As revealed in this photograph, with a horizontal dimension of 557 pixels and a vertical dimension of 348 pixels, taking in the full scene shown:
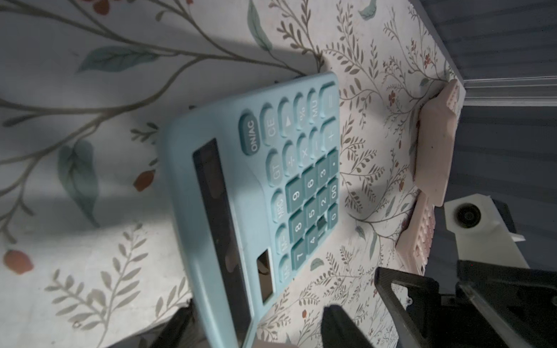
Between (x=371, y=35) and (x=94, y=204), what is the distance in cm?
22.8

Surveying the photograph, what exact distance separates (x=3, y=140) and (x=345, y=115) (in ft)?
0.667

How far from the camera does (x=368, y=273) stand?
328 millimetres

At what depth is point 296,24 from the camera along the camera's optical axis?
150 mm

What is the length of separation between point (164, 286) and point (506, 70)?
60.0cm

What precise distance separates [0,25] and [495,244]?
1.050 ft

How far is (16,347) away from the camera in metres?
0.080

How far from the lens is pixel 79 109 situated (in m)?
0.082

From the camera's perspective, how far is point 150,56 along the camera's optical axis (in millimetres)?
96

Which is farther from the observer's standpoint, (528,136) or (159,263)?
(528,136)

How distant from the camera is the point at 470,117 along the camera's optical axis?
54.8 cm

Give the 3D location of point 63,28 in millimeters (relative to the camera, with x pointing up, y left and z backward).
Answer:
(45, 72, -75)

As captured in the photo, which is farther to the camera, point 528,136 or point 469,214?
point 528,136

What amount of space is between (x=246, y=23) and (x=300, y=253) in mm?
124

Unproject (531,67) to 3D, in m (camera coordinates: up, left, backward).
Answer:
(0.160, -0.404, -0.434)

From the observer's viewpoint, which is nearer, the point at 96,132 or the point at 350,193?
the point at 96,132

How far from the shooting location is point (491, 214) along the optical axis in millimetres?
227

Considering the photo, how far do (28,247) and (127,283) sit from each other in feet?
0.135

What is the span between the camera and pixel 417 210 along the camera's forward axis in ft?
1.279

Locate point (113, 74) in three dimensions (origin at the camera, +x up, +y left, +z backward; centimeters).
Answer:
(3.6, 6.3, -8.7)

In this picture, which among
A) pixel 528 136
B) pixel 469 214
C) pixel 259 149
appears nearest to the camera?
pixel 259 149

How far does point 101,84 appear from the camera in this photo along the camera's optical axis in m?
0.085

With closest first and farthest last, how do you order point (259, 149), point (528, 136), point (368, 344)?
point (368, 344), point (259, 149), point (528, 136)
